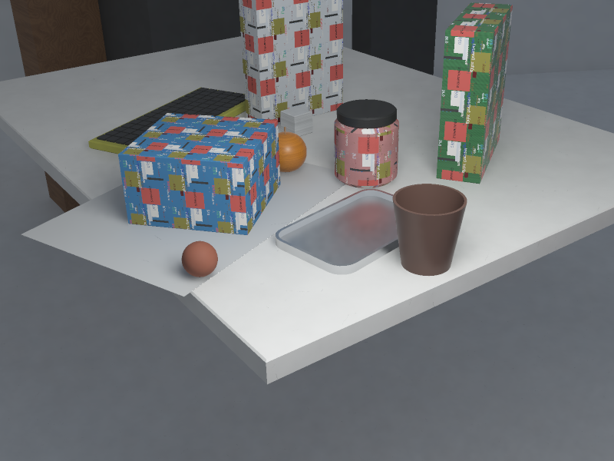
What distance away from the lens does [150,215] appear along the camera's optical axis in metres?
0.950

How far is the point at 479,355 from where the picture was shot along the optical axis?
81.56 inches

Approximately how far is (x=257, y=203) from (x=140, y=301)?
148.3 cm

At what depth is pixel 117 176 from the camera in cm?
109.9

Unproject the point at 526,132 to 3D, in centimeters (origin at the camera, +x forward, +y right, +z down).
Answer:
(121.5, 35.0, -15.6)

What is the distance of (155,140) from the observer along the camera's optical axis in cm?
95.5

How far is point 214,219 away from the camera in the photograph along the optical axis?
930 mm

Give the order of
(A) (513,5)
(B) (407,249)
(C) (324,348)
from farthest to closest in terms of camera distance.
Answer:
(A) (513,5)
(B) (407,249)
(C) (324,348)

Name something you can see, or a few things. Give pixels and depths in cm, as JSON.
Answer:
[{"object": "box", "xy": [473, 91], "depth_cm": 99.2}, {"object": "jar", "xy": [366, 143], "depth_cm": 100.5}]

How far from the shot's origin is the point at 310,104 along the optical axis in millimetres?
1294

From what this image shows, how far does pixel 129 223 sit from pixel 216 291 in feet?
0.675

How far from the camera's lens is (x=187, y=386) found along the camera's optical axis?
1987mm

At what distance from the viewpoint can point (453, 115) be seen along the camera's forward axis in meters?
1.016

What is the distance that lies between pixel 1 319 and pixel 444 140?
67.20 inches

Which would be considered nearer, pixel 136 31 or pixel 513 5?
pixel 136 31

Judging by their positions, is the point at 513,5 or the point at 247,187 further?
the point at 513,5

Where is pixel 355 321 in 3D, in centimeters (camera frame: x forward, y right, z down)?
(76.7, 4.9, 9.2)

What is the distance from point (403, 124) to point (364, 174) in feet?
0.870
